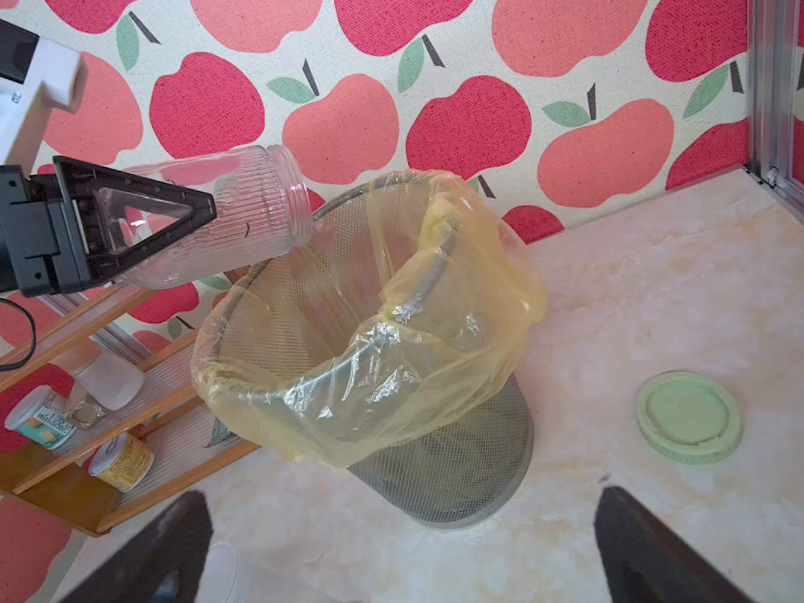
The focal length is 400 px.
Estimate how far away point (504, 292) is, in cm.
28.0
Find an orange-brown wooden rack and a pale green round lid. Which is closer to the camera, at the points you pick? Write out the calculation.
Orange-brown wooden rack: at (67, 490), depth: about 64.9 cm
Pale green round lid: at (689, 416), depth: about 37.3 cm
Comparison: 37.3 < 64.9
Closer: pale green round lid
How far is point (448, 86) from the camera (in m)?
0.57
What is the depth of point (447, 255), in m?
0.26
